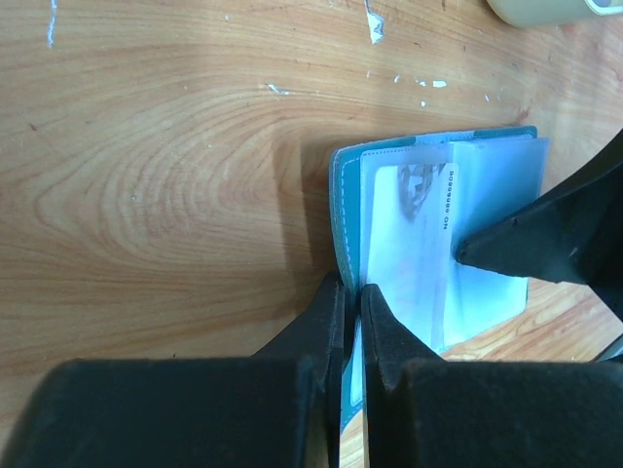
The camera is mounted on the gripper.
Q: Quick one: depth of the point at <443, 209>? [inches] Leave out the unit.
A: 6.8
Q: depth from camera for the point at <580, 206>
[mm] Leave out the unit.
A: 176
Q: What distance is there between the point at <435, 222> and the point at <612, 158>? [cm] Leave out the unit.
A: 8.7
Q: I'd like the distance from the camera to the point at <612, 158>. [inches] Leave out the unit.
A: 6.8
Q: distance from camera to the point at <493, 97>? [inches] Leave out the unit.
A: 7.7
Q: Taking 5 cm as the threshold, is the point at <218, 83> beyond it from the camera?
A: yes
